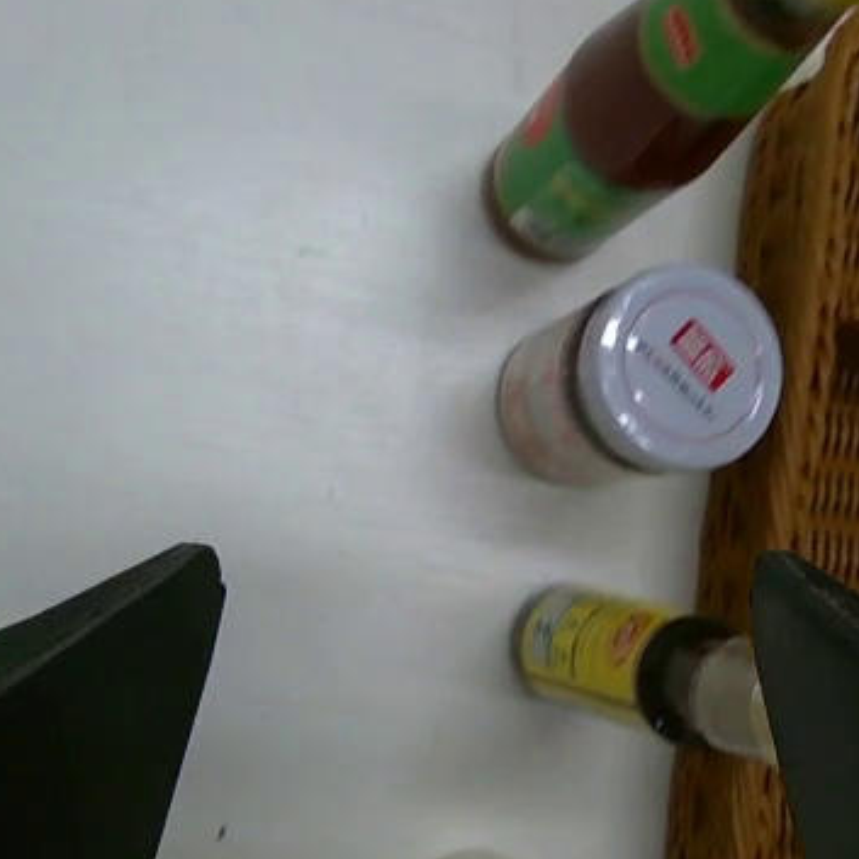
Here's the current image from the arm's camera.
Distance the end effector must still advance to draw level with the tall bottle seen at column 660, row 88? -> That'd be 150 mm.
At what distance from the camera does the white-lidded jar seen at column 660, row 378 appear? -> I'd say 274 mm.
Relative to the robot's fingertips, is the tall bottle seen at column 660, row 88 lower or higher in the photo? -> In the photo, the tall bottle seen at column 660, row 88 appears higher than the robot's fingertips.
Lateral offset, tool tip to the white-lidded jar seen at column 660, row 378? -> That's 46 mm right.
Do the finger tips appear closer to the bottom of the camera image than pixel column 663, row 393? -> Yes.
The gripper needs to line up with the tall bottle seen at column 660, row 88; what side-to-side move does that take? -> I'd say 42 mm right.
